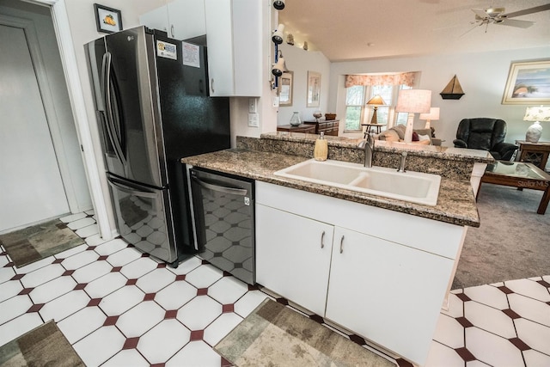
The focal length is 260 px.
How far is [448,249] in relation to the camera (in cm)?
102

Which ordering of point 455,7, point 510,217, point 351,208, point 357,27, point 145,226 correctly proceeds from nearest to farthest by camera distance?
point 351,208 < point 145,226 < point 510,217 < point 455,7 < point 357,27

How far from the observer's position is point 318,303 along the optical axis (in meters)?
1.49

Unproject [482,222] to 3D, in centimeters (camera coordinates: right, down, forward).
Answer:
(236, 44, 292)

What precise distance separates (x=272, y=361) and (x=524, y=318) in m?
1.59

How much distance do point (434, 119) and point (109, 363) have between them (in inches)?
266

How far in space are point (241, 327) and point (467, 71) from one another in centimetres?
669

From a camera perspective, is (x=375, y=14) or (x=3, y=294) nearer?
(x=3, y=294)

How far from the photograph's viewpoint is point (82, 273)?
1945 mm

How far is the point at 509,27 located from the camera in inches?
165

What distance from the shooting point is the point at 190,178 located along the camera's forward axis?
1859 mm

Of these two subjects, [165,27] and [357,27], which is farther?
[357,27]

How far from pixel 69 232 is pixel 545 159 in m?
7.26

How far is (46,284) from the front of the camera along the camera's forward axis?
71.9 inches

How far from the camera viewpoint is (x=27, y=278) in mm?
1883

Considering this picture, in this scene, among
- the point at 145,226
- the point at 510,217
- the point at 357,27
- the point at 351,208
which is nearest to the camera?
the point at 351,208

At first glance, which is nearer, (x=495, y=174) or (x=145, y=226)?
(x=145, y=226)

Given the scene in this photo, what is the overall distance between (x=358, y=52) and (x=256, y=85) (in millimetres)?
5214

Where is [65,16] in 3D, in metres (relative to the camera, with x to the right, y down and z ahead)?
(-1.52, -1.21, 1.86)

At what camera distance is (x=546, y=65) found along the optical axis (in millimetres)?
4832

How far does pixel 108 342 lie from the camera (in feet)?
4.60

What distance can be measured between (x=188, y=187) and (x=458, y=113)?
20.7 feet

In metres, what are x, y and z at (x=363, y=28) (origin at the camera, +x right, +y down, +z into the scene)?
(1.63, -2.84, 4.71)
